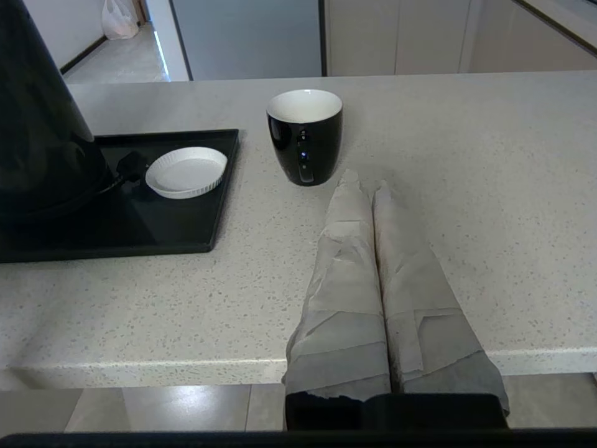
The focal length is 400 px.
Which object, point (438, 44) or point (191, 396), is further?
point (438, 44)

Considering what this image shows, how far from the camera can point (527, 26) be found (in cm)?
131.3

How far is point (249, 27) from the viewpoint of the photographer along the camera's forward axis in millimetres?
1753

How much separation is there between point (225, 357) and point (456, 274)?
22.5 cm

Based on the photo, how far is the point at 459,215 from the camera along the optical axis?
17.31 inches

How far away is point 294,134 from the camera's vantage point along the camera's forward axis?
44.0cm

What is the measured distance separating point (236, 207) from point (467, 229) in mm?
264

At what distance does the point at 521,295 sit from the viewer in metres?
0.351

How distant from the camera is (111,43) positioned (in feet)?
12.315

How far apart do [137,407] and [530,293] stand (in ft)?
3.514

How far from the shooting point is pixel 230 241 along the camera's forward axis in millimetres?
439

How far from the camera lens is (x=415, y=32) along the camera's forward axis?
1.844 metres

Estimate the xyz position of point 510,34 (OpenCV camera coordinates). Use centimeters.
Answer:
(80.8, -72.3, 145.1)

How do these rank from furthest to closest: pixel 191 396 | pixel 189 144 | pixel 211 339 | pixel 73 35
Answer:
pixel 73 35 > pixel 191 396 > pixel 189 144 > pixel 211 339

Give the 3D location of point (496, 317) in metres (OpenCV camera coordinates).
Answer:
(0.174, 0.083, 0.336)

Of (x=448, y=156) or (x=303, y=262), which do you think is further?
(x=448, y=156)

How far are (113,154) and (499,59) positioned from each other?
5.119 ft

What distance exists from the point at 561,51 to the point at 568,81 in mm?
541

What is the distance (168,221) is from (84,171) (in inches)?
4.96

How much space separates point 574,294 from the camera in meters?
0.346

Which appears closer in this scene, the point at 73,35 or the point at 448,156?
the point at 448,156

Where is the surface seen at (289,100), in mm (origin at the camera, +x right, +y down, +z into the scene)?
(-10, -152, 498)

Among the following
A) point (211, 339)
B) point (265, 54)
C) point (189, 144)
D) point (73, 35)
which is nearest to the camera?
point (211, 339)
